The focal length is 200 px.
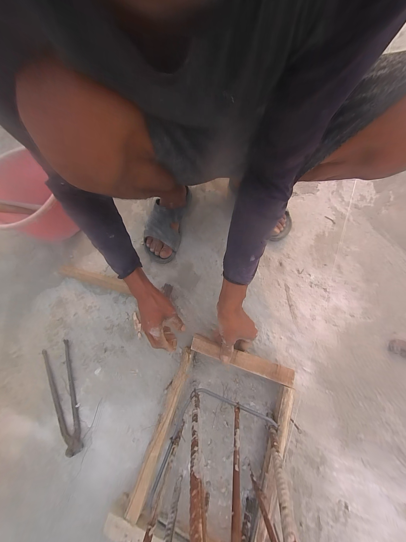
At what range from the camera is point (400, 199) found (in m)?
0.656

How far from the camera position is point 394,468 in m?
0.411

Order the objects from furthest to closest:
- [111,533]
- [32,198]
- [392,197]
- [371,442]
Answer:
[392,197]
[32,198]
[371,442]
[111,533]

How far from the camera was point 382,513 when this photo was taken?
0.391 m

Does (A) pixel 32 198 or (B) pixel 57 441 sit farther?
(A) pixel 32 198

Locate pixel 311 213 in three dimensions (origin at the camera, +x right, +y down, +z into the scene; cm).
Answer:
(36.2, -19.2, 65.3)

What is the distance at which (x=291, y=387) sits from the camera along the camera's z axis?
16.51 inches

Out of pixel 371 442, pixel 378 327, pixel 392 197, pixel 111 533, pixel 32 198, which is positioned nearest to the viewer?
pixel 111 533

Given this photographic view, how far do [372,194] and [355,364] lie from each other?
0.555 m

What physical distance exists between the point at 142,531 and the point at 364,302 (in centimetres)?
68.9

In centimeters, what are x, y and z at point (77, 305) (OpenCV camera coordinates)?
(-35.7, 9.8, 56.1)

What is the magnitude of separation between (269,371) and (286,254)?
1.096 ft

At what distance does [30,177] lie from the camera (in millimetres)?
554

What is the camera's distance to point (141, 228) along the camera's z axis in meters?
0.644

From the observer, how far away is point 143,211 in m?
0.659

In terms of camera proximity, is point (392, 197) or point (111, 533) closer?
point (111, 533)

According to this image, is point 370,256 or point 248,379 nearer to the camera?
point 248,379

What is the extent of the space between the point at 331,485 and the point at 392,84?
677 millimetres

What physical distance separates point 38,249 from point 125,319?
382 millimetres

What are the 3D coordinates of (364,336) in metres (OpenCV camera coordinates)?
(0.404, 0.164, 0.493)

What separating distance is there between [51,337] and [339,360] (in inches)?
29.20

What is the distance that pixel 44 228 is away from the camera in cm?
64.6

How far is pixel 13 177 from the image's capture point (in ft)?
1.766
